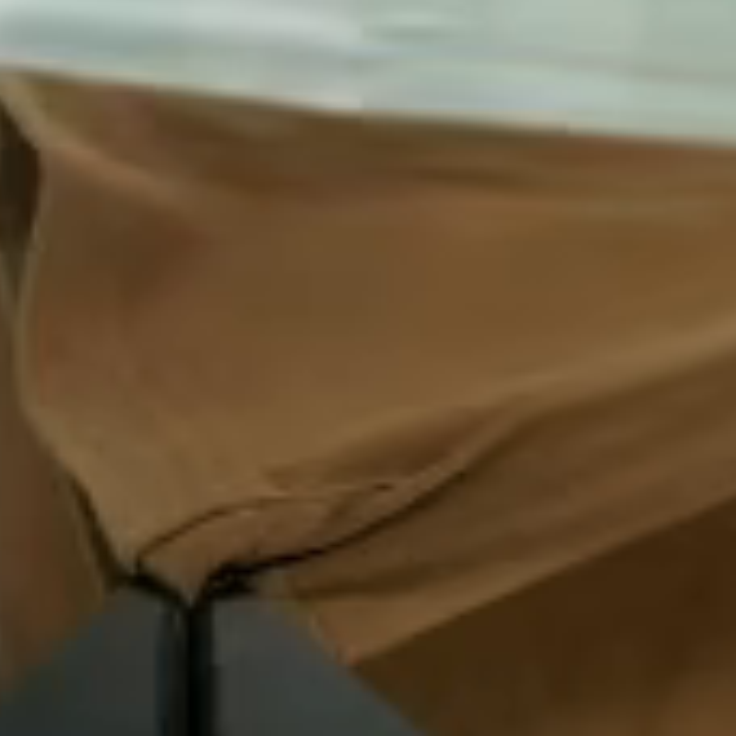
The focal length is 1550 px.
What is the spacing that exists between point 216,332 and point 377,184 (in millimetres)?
53

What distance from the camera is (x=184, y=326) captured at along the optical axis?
12.35 inches

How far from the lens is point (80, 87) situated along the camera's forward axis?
0.991ft

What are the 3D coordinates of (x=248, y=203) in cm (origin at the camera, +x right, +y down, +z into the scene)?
(-2.5, -3.5, 32.6)

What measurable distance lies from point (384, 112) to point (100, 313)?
0.084m

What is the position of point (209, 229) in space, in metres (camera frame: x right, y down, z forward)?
(-0.032, -0.029, 0.318)

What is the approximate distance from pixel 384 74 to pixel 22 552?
133 mm

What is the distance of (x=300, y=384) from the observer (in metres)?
0.320

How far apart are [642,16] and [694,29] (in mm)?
16

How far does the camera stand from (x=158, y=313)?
0.312 metres

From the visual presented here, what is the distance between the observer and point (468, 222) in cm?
34.7

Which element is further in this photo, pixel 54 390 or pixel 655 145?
pixel 655 145

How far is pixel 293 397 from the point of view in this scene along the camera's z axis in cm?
31.8

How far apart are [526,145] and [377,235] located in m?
0.047

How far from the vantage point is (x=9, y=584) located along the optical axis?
0.292 m

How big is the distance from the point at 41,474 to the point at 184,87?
0.085 m

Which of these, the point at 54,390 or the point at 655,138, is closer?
the point at 54,390

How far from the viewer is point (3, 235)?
292 mm

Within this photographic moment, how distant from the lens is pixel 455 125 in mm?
350

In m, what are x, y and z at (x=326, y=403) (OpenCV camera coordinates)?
(-0.009, 0.007, 0.320)

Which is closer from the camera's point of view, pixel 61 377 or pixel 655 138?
pixel 61 377
